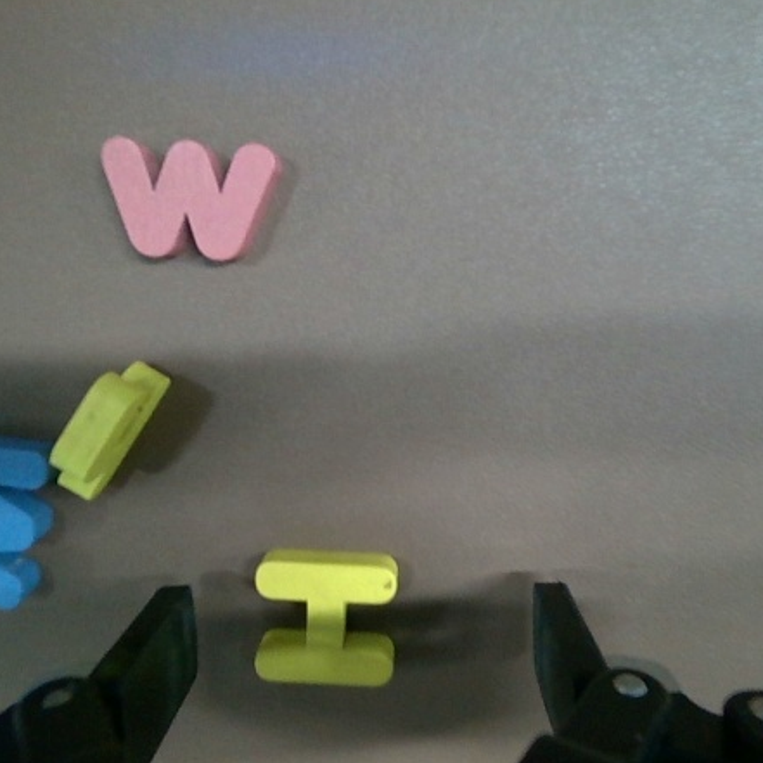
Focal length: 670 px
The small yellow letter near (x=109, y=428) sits 7 cm from the gripper's fingertips.
